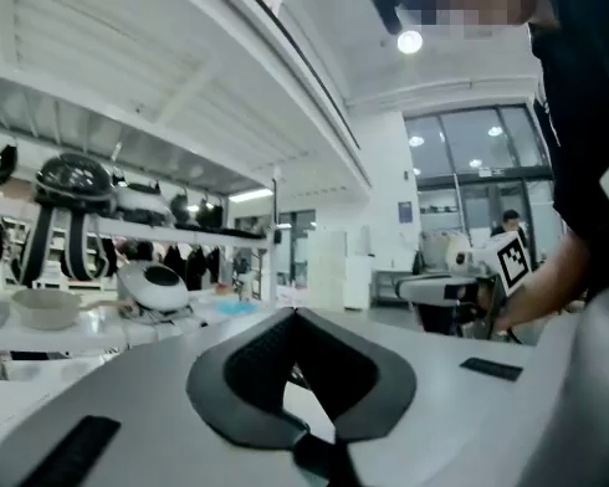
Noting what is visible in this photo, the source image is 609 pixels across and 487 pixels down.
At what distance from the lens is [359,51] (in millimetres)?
2325

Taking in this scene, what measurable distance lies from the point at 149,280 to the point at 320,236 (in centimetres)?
365.8

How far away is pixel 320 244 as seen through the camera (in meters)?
4.140

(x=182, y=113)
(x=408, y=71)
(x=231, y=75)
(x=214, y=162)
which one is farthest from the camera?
(x=408, y=71)

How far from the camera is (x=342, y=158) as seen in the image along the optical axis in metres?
2.351

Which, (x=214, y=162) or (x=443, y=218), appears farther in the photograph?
(x=443, y=218)

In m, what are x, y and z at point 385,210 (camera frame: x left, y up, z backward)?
(-1.721, 0.662, -3.744)

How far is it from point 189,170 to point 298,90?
1199mm

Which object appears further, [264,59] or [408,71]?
[408,71]

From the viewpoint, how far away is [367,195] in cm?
386.8

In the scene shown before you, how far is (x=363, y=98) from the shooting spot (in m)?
3.492

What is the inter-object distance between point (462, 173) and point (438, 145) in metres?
0.811

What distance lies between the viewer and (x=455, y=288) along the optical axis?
0.194m

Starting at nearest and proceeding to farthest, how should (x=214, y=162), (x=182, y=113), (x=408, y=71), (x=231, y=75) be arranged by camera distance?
(x=214, y=162) < (x=231, y=75) < (x=182, y=113) < (x=408, y=71)

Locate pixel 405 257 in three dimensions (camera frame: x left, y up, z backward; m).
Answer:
(-1.980, -0.316, -3.476)

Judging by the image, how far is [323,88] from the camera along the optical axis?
2218mm

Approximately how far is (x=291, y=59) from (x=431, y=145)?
12.426ft

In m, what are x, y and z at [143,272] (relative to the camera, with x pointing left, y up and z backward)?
(0.718, -0.155, -0.685)

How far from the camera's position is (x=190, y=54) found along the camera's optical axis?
0.837 meters

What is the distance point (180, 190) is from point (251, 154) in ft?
5.937

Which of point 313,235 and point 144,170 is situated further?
point 313,235

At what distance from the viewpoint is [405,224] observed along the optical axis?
3527mm

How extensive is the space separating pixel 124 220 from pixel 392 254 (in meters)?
3.944
